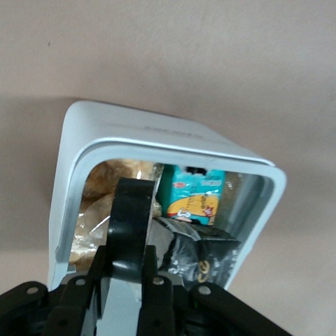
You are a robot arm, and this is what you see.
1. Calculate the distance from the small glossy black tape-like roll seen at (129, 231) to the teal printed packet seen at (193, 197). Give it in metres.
Looks like 0.070 metres.
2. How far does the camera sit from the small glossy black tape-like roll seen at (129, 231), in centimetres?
Close to 13.4 centimetres.
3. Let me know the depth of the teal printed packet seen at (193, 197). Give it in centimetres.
It's about 19.0 centimetres away.
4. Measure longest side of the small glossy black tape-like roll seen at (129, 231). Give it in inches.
around 2.0 inches
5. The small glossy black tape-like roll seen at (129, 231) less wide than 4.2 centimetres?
yep
